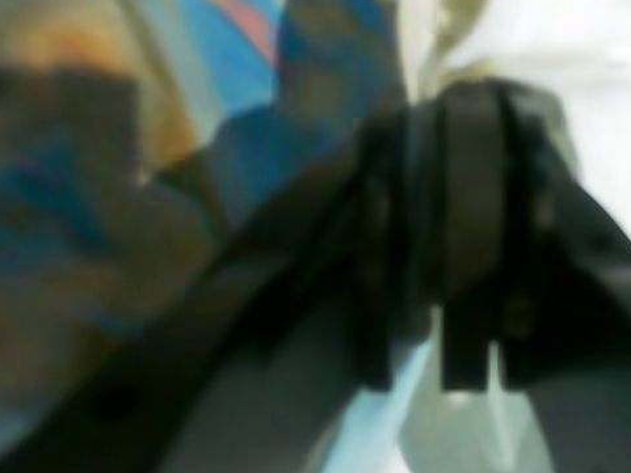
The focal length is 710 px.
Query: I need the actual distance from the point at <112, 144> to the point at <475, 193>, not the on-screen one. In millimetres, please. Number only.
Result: 99
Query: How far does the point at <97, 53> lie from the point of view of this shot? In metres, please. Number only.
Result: 0.164
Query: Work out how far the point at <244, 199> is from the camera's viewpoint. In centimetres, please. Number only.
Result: 17.0
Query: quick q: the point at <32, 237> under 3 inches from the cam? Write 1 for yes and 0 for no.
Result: 0
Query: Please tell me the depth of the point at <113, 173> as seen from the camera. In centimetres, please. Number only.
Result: 16.9
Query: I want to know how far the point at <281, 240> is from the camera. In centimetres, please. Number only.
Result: 8.9
